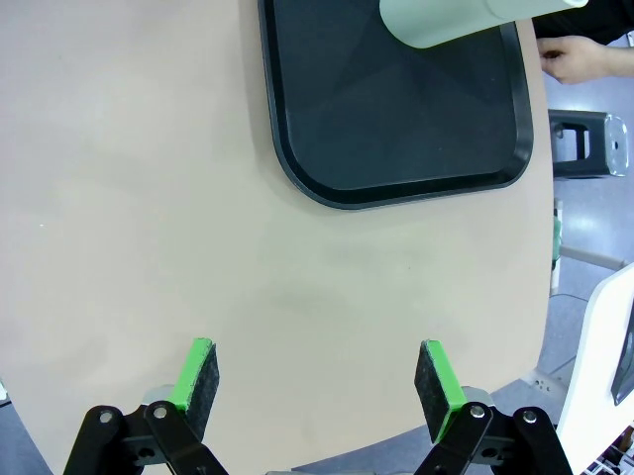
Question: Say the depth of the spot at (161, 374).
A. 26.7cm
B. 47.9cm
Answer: A

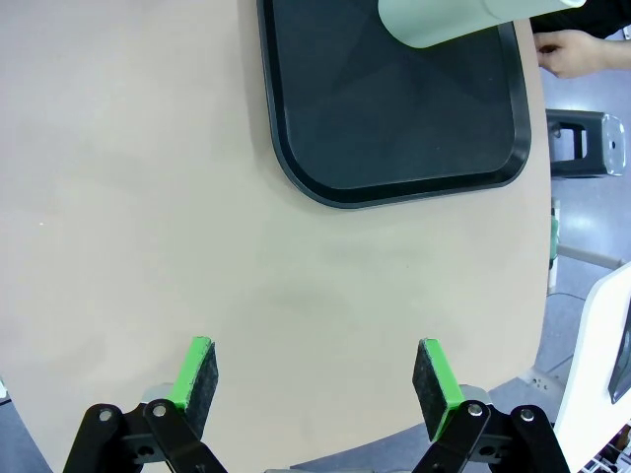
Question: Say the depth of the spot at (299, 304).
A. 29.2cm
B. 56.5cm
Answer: A

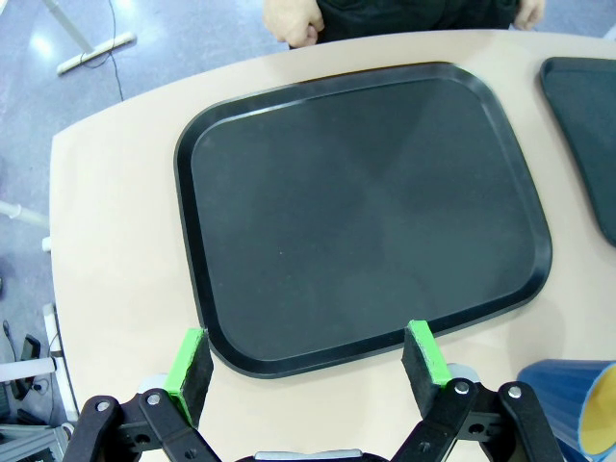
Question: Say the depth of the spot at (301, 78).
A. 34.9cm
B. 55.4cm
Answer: A

